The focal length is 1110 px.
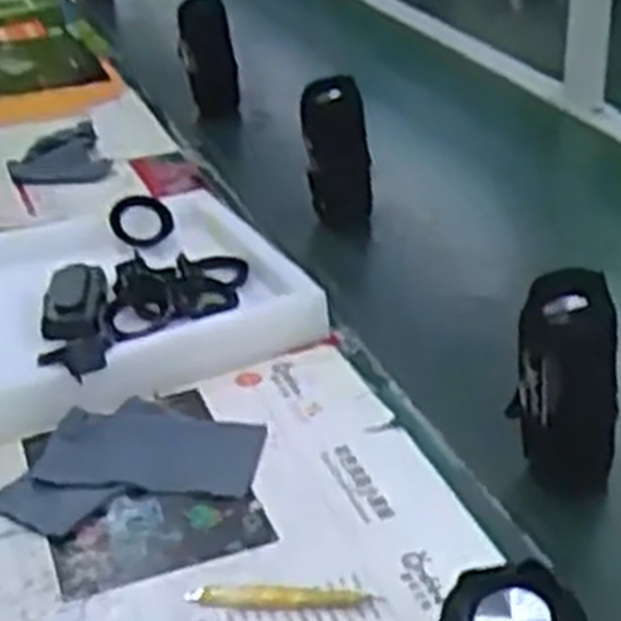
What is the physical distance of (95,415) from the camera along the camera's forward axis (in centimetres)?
87.7

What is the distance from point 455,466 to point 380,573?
123mm

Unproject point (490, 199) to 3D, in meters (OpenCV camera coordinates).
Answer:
(0.220, -0.135, 1.360)

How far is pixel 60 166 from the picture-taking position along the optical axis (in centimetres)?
137.0

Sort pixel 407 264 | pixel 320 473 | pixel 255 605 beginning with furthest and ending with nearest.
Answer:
pixel 407 264, pixel 320 473, pixel 255 605

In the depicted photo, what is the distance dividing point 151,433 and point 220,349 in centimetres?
11.3

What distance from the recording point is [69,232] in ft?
3.602

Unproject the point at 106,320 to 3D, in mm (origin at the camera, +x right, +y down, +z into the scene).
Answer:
(-179, 10, 989)

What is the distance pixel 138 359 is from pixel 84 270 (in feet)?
0.588

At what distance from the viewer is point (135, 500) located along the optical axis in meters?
0.797

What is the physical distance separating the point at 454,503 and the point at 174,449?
0.220 m

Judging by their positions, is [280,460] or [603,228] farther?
[603,228]

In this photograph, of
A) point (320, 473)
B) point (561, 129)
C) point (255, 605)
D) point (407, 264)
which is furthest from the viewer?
point (561, 129)

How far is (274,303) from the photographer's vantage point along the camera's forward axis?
0.964m

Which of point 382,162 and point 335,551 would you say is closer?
point 335,551

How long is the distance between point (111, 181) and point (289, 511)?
68.7 centimetres

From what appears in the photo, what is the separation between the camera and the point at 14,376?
89.8 cm

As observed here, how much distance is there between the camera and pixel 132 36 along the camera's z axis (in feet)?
6.519

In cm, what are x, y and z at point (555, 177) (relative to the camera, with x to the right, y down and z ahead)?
(30.5, -16.6, 138.1)

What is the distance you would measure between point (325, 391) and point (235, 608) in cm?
25.6

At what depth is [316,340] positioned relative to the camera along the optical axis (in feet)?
3.141

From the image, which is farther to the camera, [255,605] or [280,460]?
[280,460]

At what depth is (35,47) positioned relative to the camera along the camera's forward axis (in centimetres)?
192.8
